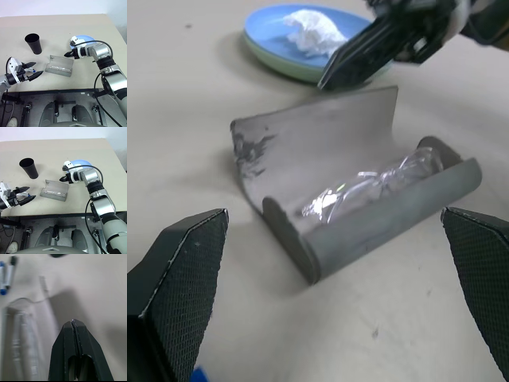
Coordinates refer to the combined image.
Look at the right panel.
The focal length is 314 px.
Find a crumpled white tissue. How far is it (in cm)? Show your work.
Position in the image: (312, 27)
Opposite edges: (297, 47), (327, 17)
Size in the image = √((327 - 297)² + (47 - 17)²) = 42 px
Physical size ≈ 4.9 cm
Depth = focal length · physical size / size in the image = 314 · 4.9 / 42 = 36.6 cm
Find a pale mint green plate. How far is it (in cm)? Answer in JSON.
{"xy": [293, 70], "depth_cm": 31.7}
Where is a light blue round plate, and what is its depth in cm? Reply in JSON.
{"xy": [269, 34], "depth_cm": 39.6}
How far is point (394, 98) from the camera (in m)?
0.25
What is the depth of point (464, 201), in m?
0.23
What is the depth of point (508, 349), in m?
0.07
